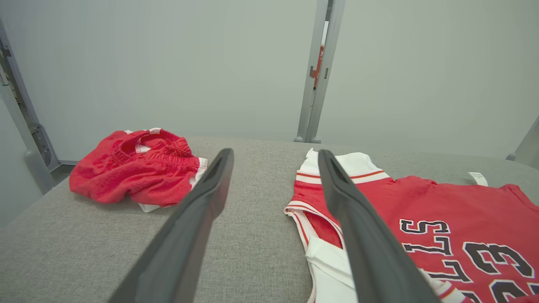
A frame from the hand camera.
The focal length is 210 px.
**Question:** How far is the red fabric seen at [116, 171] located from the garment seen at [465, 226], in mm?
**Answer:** 465 mm

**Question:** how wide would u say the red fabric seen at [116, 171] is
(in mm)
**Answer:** 173 mm

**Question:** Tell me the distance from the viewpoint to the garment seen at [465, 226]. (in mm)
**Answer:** 267 mm

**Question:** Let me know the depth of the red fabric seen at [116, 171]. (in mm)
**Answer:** 253 mm

